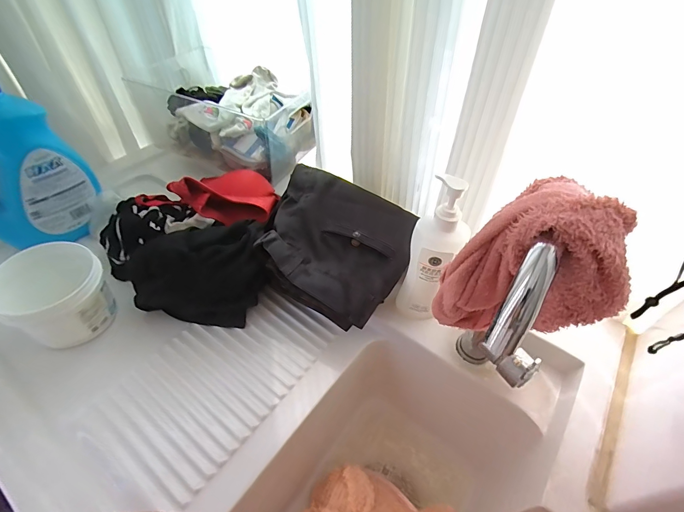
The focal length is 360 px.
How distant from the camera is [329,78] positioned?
589 mm

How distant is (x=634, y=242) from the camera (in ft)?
1.61

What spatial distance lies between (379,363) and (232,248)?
1.003 feet

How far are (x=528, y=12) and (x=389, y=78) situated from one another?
18.6 centimetres

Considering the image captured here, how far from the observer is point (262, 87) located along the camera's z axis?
2.413 feet

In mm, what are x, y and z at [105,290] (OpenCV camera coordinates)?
(-325, 47, 498)

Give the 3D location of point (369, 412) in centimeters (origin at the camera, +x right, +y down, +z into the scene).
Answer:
(4.6, 25.6, 59.3)

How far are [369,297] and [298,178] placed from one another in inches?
9.40

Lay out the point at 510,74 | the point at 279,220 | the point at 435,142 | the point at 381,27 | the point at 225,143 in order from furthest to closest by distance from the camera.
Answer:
the point at 225,143, the point at 279,220, the point at 435,142, the point at 381,27, the point at 510,74

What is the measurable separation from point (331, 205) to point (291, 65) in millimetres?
720

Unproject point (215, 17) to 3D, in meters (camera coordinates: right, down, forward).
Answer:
(-0.282, -0.532, 0.806)

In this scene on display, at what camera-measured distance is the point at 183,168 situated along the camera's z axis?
0.83 meters

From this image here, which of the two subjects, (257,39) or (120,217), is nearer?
(120,217)

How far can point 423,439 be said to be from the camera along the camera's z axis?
564 millimetres

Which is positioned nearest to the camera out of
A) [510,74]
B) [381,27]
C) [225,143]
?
[510,74]

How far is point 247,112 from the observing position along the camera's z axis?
69.0 centimetres

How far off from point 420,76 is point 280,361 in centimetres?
41.5

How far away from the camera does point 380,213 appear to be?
1.803ft

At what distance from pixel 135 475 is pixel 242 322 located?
0.54 metres

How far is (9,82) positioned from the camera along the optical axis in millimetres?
545

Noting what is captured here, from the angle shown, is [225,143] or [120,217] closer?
[120,217]

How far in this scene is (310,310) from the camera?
52.7cm

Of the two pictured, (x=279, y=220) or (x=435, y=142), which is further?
(x=279, y=220)
